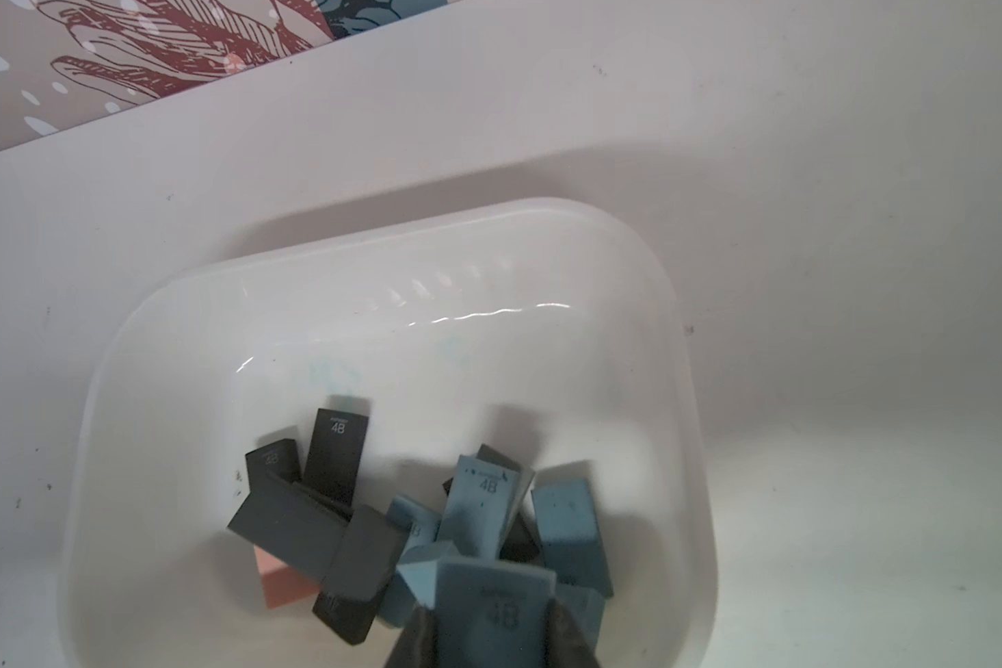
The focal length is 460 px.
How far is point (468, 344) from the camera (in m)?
0.23
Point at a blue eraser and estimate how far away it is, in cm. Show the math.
Location: (563, 500)
Edges: (542, 549), (600, 536)
Size in pixels = sqrt((600 - 542)^2 + (549 - 536)^2) = 59 px
Actual size: about 2.4 cm
Distance from the camera = focal length * actual size / size in pixels = 460 * 2.4 / 59 = 18.7 cm
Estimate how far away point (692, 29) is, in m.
0.24
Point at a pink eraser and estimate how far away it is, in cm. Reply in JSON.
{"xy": [285, 586], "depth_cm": 21.0}
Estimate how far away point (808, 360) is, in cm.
19.2
